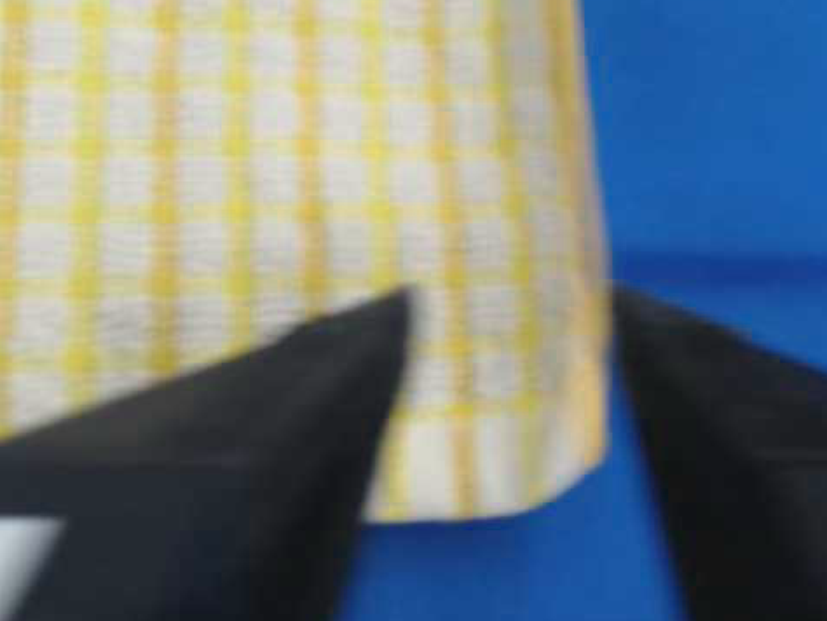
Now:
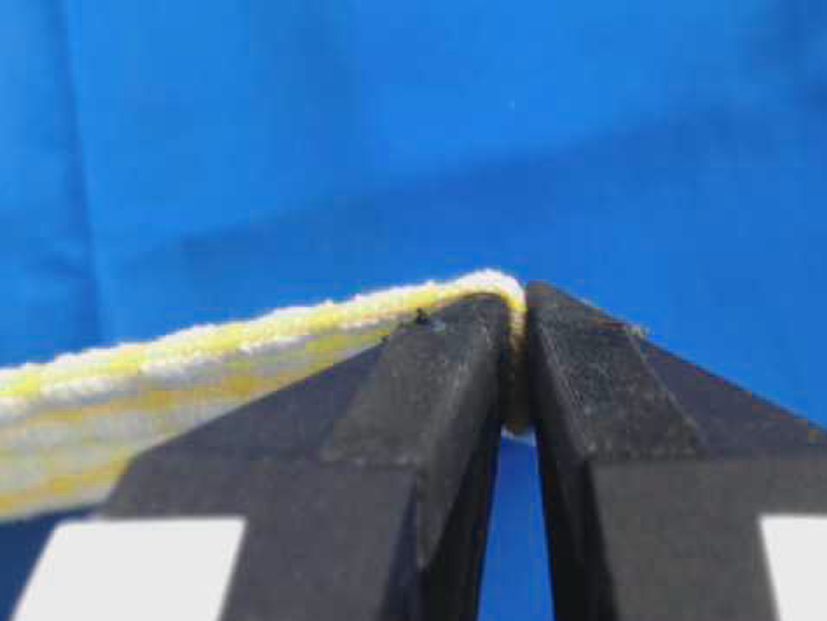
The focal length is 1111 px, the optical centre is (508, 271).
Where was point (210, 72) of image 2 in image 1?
out of view
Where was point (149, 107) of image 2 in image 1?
out of view
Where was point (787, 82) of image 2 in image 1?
out of view
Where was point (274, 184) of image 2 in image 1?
out of view
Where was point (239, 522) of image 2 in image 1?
on the gripper
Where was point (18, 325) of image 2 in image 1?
out of view
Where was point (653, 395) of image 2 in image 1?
on the gripper
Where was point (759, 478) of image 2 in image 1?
on the gripper
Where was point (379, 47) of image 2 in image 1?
out of view
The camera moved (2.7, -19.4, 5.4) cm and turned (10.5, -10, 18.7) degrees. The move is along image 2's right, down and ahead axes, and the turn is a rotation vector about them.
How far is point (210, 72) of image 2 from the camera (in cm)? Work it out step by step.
Match in image 1: out of view, so can't triangulate
Depth ≈ 29.6 cm
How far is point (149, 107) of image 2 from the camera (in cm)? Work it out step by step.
Match in image 1: out of view, so can't triangulate
Depth ≈ 29.3 cm
